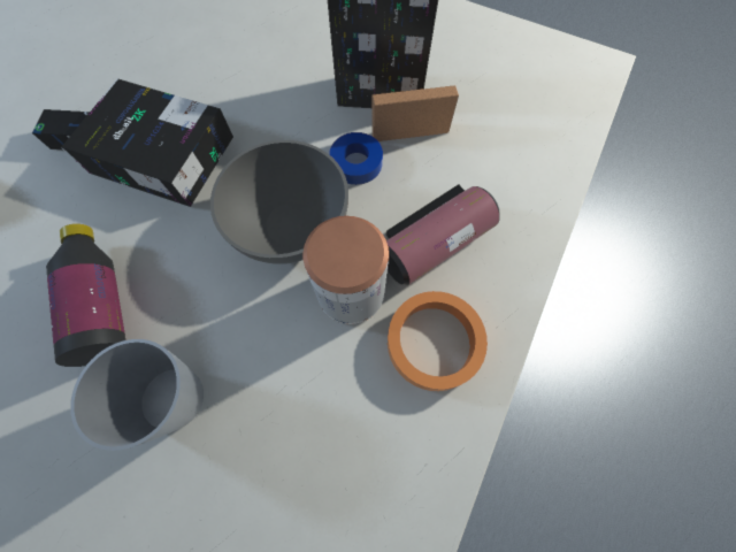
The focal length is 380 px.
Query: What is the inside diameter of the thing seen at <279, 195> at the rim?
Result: approximately 13.8 centimetres
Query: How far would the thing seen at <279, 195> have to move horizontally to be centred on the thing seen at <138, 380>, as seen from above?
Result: approximately 22.6 centimetres
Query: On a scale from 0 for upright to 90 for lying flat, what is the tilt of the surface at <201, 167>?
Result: approximately 0 deg
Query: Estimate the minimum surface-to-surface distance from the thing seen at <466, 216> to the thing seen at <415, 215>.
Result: approximately 1.0 centimetres
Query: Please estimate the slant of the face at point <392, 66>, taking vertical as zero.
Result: approximately 0 deg
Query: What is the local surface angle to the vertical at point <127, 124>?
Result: approximately 90 deg
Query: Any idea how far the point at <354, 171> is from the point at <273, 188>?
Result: approximately 10.1 centimetres
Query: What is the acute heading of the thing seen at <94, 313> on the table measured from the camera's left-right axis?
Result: approximately 68 deg
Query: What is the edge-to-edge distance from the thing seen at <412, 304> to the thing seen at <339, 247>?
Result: approximately 1.9 centimetres
